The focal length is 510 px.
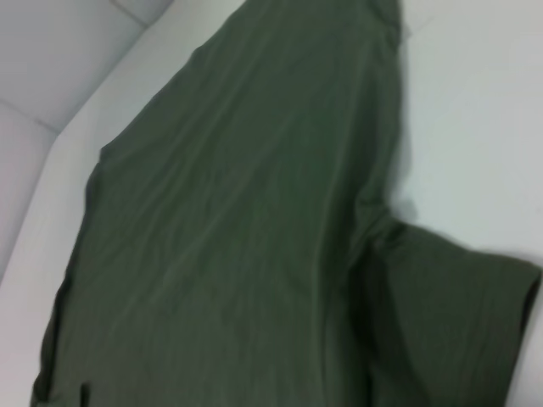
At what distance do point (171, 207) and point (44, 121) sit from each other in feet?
2.674

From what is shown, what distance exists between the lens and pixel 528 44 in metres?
0.275

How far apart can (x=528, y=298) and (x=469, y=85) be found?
0.132 m

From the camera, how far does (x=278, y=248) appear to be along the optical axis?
0.346 meters

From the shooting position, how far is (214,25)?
694 mm

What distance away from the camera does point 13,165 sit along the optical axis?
111.9 cm

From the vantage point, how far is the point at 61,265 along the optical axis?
2.383 ft

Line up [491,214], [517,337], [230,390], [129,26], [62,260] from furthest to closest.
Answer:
1. [129,26]
2. [62,260]
3. [230,390]
4. [491,214]
5. [517,337]

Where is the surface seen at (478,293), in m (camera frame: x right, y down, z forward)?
(0.089, 0.039, 0.228)

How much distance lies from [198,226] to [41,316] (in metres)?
0.362

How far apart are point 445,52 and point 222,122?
0.845 ft

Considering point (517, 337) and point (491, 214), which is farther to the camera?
point (491, 214)

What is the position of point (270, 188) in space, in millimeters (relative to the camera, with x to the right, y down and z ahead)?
(-5, -13, 390)

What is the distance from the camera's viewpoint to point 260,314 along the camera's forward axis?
329 mm

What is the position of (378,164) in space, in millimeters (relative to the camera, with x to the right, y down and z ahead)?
(62, -25, 309)

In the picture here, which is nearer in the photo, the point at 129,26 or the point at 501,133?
the point at 501,133

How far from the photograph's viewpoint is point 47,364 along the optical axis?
0.570m

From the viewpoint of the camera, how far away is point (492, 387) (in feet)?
0.680

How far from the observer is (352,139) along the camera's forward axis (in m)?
0.338

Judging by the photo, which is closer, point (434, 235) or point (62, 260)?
point (434, 235)

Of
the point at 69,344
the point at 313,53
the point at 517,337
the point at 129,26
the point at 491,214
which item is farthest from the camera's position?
the point at 129,26

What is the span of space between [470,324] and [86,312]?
0.449m
